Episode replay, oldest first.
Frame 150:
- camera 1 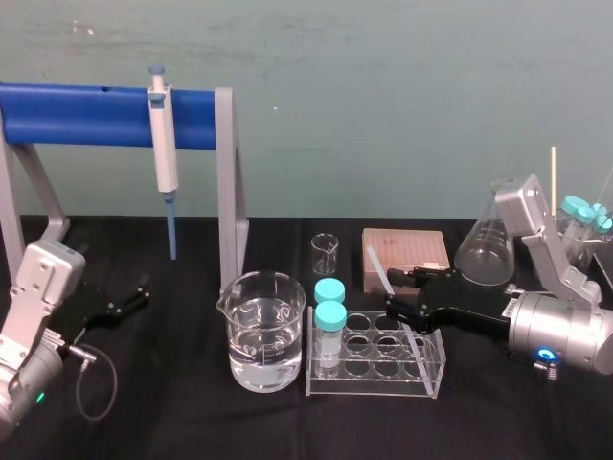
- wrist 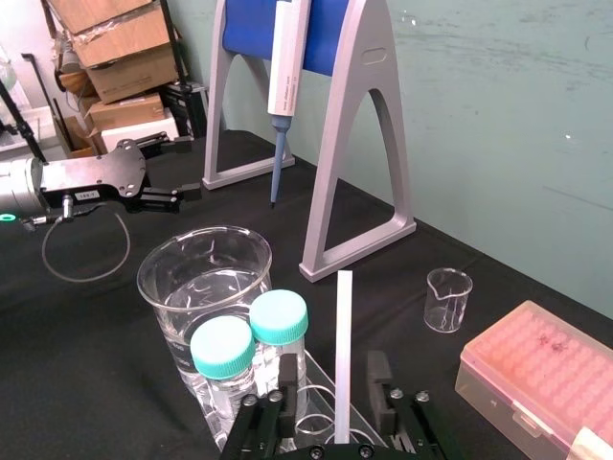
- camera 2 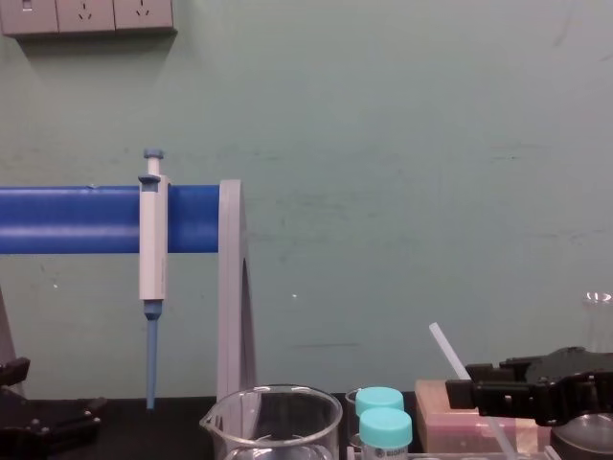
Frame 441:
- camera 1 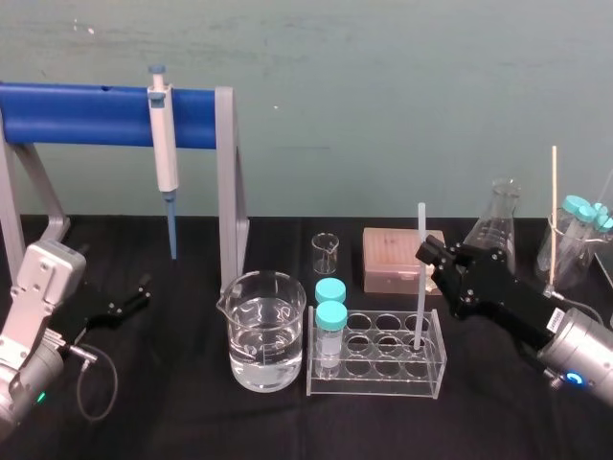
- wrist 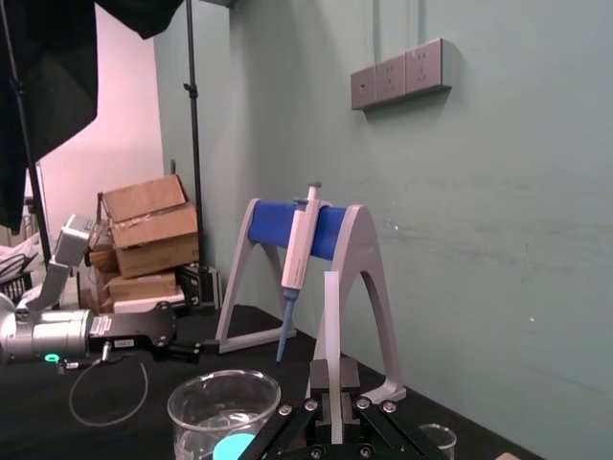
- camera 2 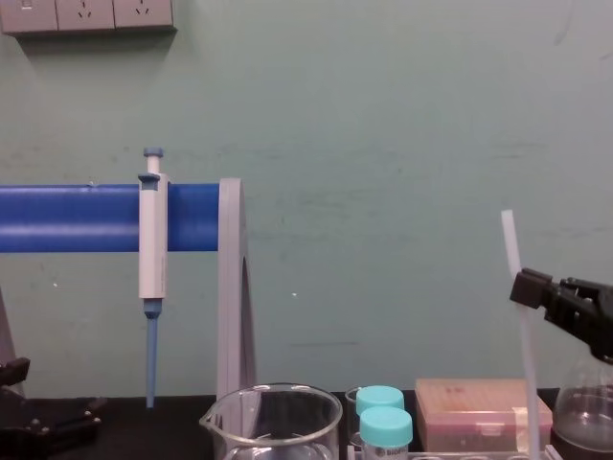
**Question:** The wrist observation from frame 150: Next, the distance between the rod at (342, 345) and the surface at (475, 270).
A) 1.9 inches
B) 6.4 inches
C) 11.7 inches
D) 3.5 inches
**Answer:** C

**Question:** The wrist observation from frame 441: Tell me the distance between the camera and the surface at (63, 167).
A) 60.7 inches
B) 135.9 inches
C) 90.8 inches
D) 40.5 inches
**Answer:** C

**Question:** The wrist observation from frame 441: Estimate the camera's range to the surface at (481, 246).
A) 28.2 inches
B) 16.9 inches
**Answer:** A

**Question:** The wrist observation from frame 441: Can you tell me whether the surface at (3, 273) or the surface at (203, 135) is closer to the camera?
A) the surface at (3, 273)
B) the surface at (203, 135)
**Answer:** A

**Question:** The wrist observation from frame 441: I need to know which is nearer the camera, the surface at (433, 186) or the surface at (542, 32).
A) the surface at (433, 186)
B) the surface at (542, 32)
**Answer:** B

